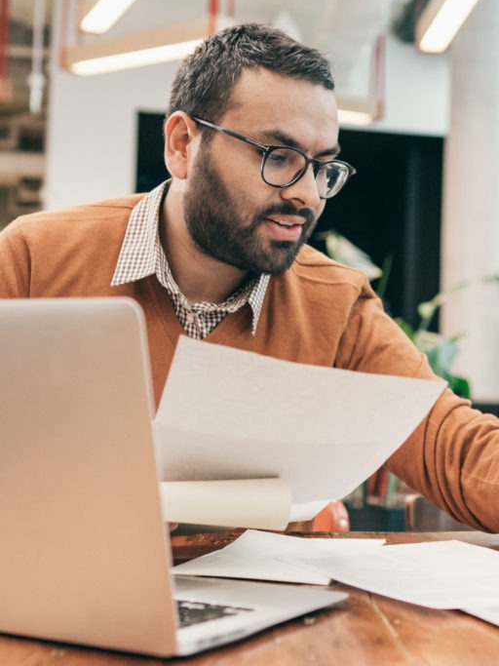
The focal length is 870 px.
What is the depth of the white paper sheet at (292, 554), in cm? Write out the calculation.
Endpoints: (174, 573), (383, 540)
Actual size: about 22.0 cm
Size in the image = sqrt((383 - 174)^2 + (573 - 540)^2) = 212 px
Distance from the camera = focal length * actual size / size in the image = 870 * 22.0 / 212 = 90.3 cm
